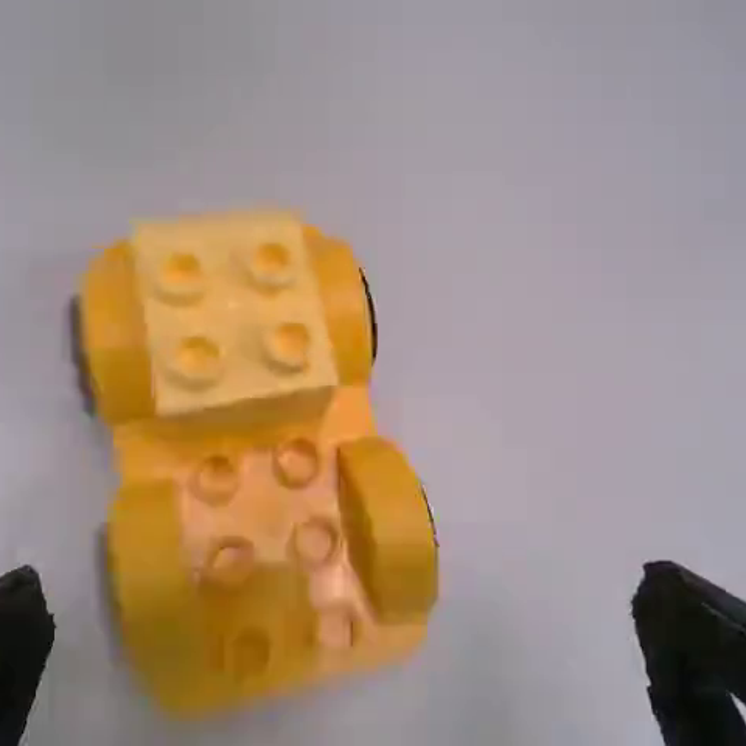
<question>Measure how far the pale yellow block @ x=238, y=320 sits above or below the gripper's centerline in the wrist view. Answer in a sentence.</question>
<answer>Measured in the wrist cam image, the pale yellow block @ x=238, y=320's vertical distance from the end effector's aim line is 3.5 cm up.</answer>
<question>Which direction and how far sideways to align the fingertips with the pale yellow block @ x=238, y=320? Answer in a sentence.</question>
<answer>To line the gripper up with the pale yellow block @ x=238, y=320, it needs to move 1.8 cm left.</answer>
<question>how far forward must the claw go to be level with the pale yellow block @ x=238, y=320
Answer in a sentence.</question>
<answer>The fingertips would draw even with the pale yellow block @ x=238, y=320 after a forward move of 3.0 cm.</answer>
